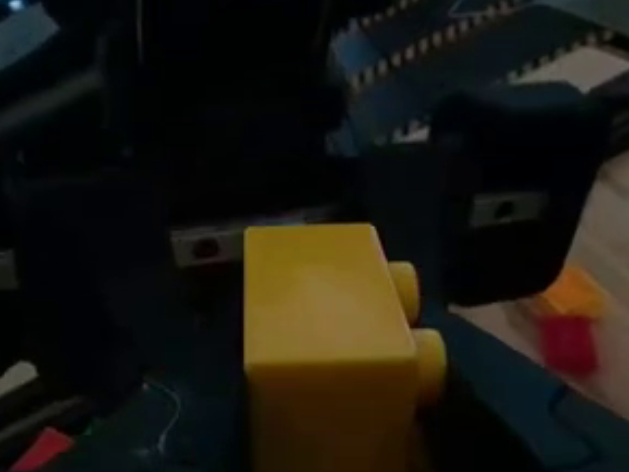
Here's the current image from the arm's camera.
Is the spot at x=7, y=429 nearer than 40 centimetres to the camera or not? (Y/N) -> N
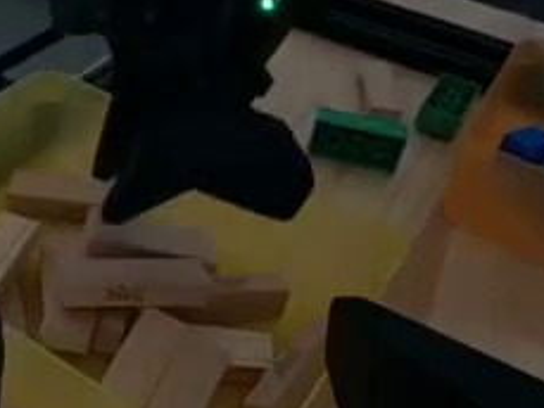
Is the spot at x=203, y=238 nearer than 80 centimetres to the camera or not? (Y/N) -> Y
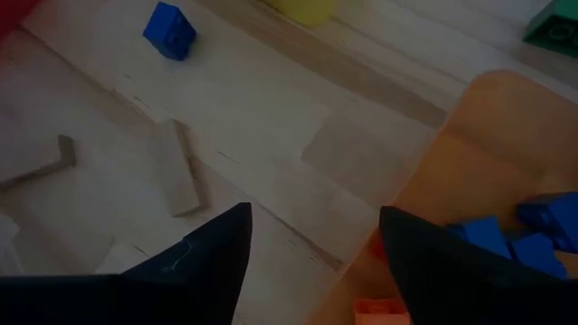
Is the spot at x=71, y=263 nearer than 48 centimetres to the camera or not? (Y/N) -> Y
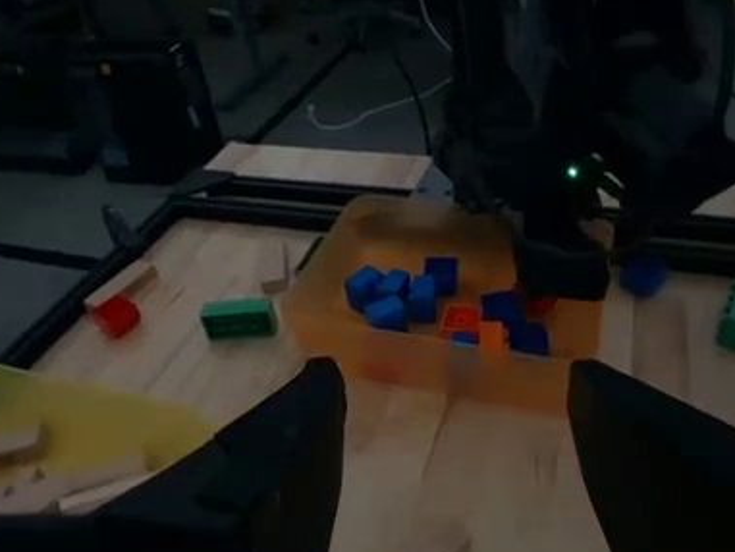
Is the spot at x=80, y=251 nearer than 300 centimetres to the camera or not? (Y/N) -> Y
